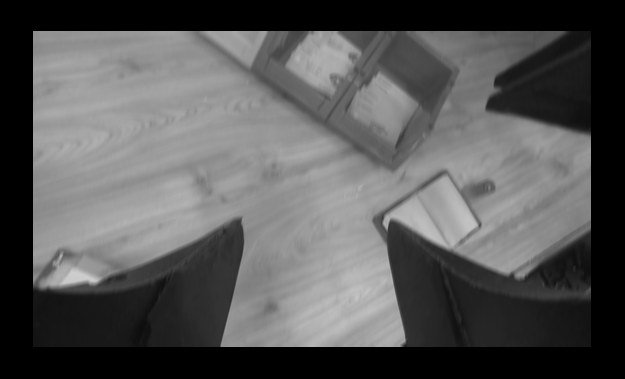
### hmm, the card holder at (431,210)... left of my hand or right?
My answer: right.

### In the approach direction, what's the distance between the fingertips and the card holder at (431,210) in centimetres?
I'd say 16.3 cm.

